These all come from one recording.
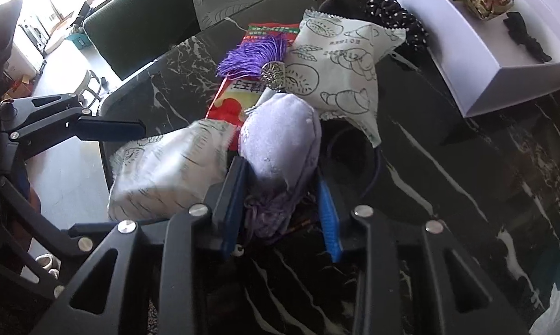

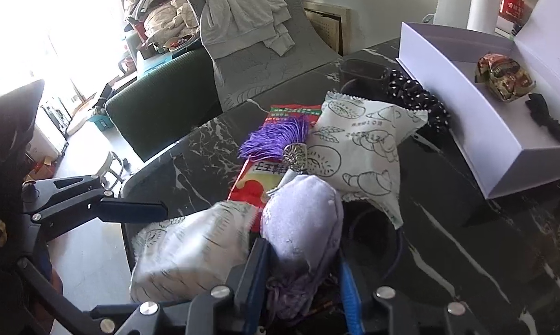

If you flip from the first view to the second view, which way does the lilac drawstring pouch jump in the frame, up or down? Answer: Down.
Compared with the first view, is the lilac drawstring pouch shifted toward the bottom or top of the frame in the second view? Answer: Bottom.
